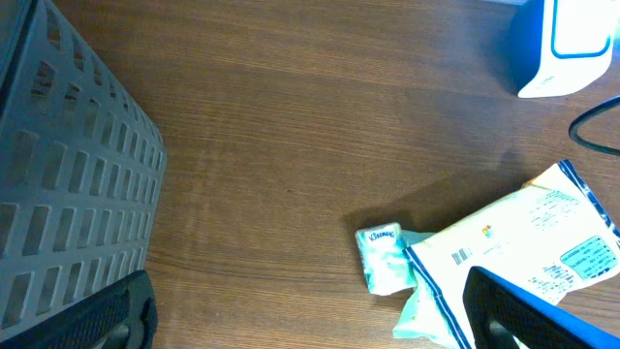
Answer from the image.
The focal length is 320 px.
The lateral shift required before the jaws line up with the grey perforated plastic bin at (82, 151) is 5.9 in to the left.
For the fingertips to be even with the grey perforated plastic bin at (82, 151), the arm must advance 4.8 in.
